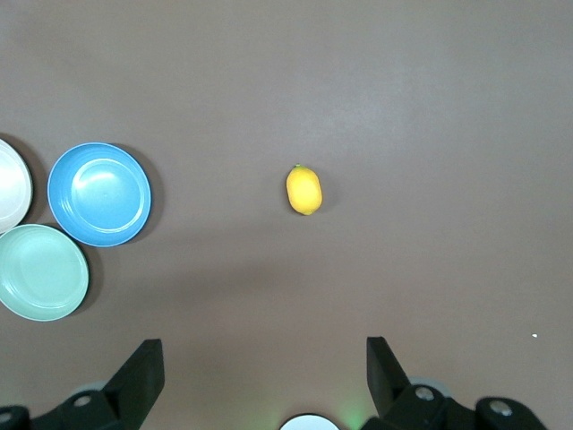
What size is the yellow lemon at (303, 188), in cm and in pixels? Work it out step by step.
Real span: about 9.1 cm
Edges: (298, 164), (309, 214)
Span in pixels = sqrt((309 - 298)^2 + (214 - 164)^2) = 51 px
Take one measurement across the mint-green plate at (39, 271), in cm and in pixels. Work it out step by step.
Real span: about 19.3 cm
Edges: (44, 226), (44, 321)
Span in pixels = 321 - 226 = 95 px
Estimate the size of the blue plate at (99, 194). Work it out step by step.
Real span: about 19.7 cm
Edges: (99, 142), (99, 246)
Span in pixels = 246 - 142 = 104 px
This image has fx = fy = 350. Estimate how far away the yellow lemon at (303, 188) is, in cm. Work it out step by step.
Depth = focal length * real span / span in pixels = 350 * 9.1 / 51 = 62.5 cm
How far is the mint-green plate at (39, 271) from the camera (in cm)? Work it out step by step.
Depth = focal length * real span / span in pixels = 350 * 19.3 / 95 = 71.1 cm
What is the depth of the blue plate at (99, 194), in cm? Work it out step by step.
Depth = focal length * real span / span in pixels = 350 * 19.7 / 104 = 66.3 cm
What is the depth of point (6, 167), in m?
0.66
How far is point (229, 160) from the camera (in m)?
0.65
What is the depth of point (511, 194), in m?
0.64
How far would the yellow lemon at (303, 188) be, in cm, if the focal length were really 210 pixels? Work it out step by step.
Depth = focal length * real span / span in pixels = 210 * 9.1 / 51 = 37.5 cm
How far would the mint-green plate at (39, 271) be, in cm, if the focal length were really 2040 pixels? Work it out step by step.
Depth = focal length * real span / span in pixels = 2040 * 19.3 / 95 = 414.4 cm
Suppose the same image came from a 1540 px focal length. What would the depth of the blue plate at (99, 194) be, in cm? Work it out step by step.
Depth = focal length * real span / span in pixels = 1540 * 19.7 / 104 = 291.7 cm
